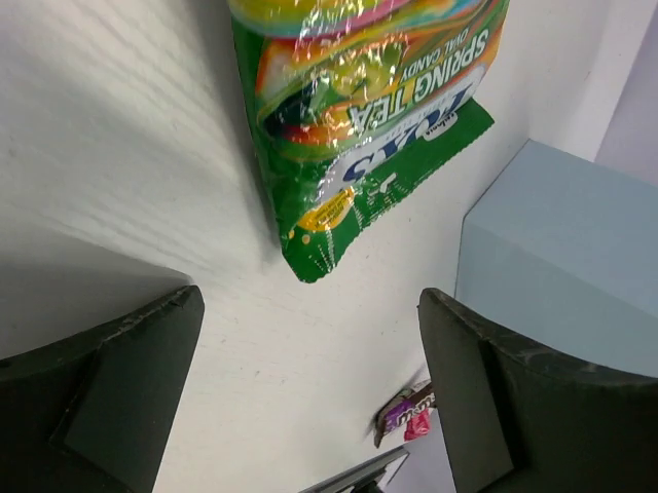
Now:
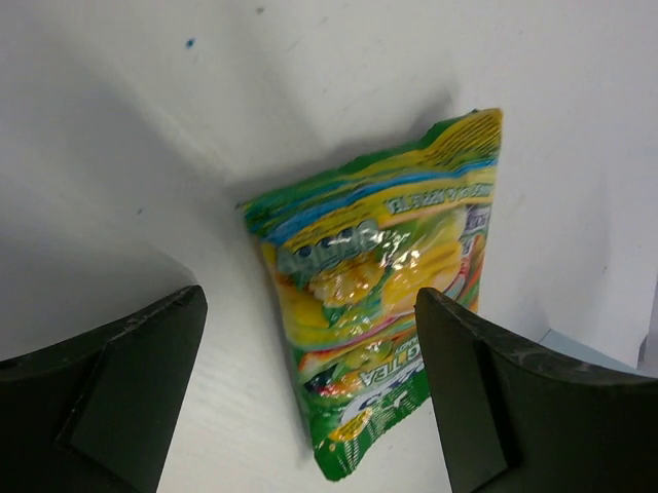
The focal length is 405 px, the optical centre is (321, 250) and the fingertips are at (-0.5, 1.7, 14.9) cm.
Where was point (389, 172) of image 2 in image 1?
out of view
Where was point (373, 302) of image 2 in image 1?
out of view
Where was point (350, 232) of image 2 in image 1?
out of view
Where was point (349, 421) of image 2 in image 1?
[328, 200]
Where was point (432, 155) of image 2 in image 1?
out of view
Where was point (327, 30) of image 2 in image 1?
out of view
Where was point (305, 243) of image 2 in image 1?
out of view
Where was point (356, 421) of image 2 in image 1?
[337, 203]
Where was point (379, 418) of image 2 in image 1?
[363, 205]
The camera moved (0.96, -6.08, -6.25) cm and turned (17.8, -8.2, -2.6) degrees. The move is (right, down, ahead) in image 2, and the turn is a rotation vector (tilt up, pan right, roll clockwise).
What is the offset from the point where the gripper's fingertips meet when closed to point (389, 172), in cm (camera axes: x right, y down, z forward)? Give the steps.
Match in image 1: out of view, so can't triangulate
Depth by eye: about 16.0 cm
Right of the camera = (x - centre x) * depth / focal length = (389 - 321) * 16.0 / 405 = 2.7 cm
Down from the camera = (y - centre y) * depth / focal length = (172 - 250) * 16.0 / 405 = -3.1 cm
Offset = (right, down, depth) - fingertips = (2.7, -3.1, 16.0) - (-0.5, 1.7, 14.9) = (3.2, -4.8, 1.1) cm
Between the fingers? no
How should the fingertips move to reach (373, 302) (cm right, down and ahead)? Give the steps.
Match in image 1: out of view, so can't triangulate
Depth by eye: about 16.4 cm
Right of the camera = (x - centre x) * depth / focal length = (373 - 321) * 16.4 / 405 = 2.1 cm
Down from the camera = (y - centre y) * depth / focal length = (302 - 250) * 16.4 / 405 = 2.1 cm
Offset = (right, down, depth) - fingertips = (2.1, 2.1, 16.4) - (-0.5, 1.7, 14.9) = (2.6, 0.4, 1.5) cm
Between the fingers? maybe
